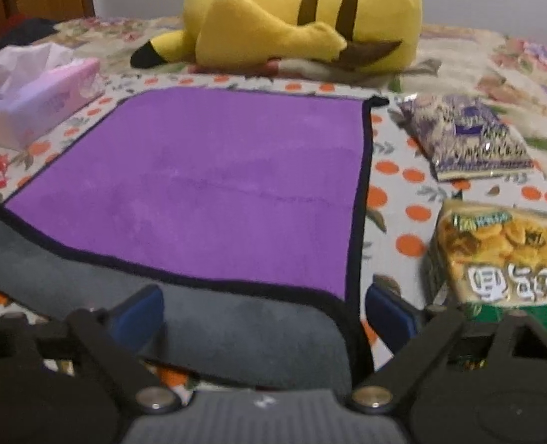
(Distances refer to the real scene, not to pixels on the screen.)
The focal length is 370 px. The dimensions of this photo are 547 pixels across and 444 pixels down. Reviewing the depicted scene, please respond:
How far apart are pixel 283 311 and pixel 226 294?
33 millimetres

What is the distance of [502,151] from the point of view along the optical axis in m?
0.297

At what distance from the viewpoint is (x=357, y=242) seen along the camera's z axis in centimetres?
23.6

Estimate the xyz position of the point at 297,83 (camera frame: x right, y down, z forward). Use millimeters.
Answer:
(31, -178, 453)

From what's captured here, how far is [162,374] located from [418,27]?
548 mm

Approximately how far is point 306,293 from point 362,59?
415mm

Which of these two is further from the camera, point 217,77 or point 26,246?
point 217,77

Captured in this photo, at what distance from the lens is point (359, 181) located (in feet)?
0.934

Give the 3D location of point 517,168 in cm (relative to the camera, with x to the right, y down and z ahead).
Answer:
(23.6, -4.8, 29.7)

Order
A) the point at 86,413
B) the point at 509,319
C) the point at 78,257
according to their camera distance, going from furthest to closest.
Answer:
the point at 78,257
the point at 509,319
the point at 86,413

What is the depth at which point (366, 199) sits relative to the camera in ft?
0.878

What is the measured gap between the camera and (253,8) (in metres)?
0.416

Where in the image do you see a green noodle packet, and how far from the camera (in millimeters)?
(534, 270), 164 millimeters

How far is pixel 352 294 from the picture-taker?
8.12 inches

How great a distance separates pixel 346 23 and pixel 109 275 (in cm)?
44.5

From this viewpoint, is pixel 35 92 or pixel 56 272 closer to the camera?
pixel 56 272

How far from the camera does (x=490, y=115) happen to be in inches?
12.62

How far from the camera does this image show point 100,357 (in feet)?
0.220

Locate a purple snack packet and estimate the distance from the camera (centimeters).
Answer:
(469, 135), 29.8 centimeters
